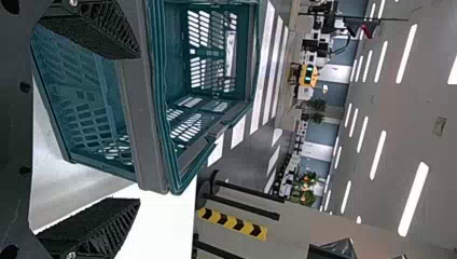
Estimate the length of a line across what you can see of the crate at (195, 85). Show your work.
True size: about 34.1 cm
Edge pixels: (40, 92), (251, 100)
Size in pixels = sqrt((251 - 40)^2 + (100 - 92)^2) = 211 px
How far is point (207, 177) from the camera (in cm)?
274.5
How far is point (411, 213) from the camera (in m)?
3.477
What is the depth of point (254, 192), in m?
2.794
